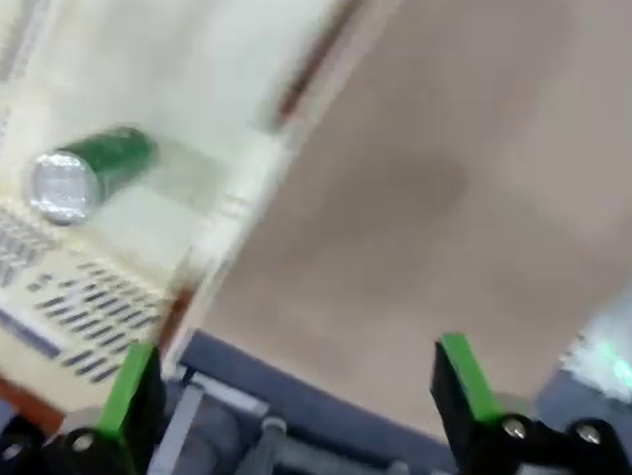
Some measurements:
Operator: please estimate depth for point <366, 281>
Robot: Around 0.434 m.
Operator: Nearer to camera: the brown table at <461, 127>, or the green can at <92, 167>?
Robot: Going with the green can.
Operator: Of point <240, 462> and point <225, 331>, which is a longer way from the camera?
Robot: I'd go with point <240, 462>.
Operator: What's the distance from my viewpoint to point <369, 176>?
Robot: 0.399 m or so.
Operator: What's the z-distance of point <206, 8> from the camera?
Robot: I'd estimate 0.356 m.
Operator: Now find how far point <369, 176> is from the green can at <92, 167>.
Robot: It's about 0.218 m.
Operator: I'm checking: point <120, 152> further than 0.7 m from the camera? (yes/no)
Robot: No
